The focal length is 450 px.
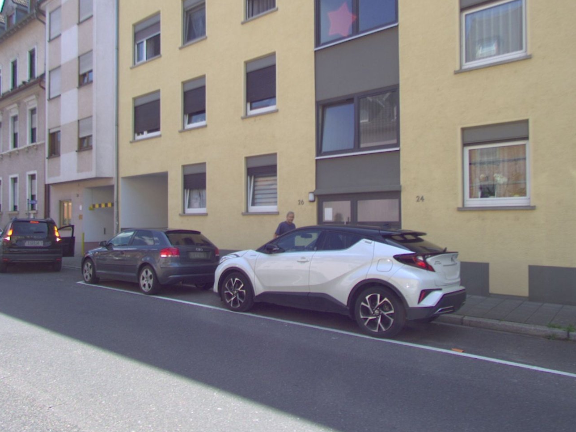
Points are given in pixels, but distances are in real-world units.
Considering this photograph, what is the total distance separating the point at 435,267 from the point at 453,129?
4.40 m

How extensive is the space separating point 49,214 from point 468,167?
737 inches

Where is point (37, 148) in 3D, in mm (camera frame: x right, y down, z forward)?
(-12605, -3295, 21544)

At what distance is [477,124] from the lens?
923 centimetres

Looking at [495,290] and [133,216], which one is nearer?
[495,290]

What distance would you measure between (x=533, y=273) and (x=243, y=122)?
816 cm

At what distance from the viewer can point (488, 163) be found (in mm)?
9522

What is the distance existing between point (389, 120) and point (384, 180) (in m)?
5.95

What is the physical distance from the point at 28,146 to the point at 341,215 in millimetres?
17923

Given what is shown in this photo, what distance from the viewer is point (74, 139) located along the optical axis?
716 inches

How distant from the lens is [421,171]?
9.86 m

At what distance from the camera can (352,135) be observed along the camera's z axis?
1316 cm

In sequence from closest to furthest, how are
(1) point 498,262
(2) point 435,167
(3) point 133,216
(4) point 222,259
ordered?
(4) point 222,259 < (1) point 498,262 < (2) point 435,167 < (3) point 133,216

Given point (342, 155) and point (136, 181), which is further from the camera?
point (136, 181)

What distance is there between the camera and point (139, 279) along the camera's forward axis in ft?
30.6

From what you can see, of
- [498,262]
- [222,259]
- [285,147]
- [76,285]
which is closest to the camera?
[222,259]

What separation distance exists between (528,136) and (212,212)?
8.60 m

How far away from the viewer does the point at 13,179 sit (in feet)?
76.9

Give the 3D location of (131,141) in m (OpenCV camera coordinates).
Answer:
(-5.96, -2.76, 16.51)

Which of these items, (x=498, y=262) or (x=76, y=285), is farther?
(x=76, y=285)

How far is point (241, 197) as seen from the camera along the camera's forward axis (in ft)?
42.8

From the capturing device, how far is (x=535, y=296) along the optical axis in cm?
866

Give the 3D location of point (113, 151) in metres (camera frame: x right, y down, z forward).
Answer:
(-6.95, -2.47, 17.22)
